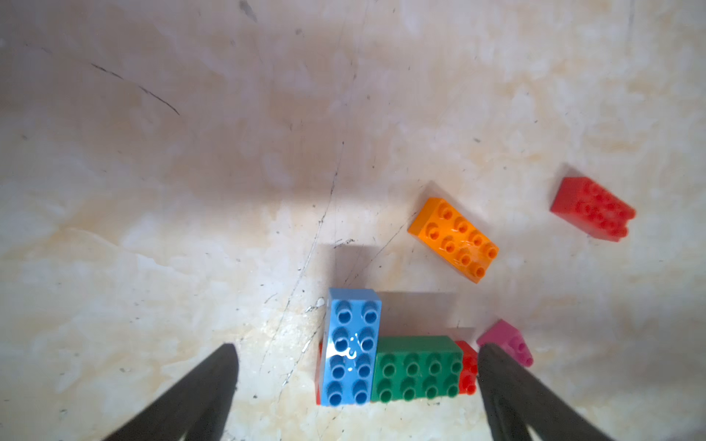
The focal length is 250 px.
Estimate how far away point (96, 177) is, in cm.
14.4
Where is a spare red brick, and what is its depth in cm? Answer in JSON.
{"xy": [592, 208], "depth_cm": 20.4}
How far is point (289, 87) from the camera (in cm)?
16.2
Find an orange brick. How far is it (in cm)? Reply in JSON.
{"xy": [455, 239], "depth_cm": 18.0}
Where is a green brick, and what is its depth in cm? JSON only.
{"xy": [419, 368], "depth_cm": 16.2}
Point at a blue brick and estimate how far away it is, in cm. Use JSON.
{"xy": [350, 325], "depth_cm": 15.0}
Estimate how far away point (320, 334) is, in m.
0.185
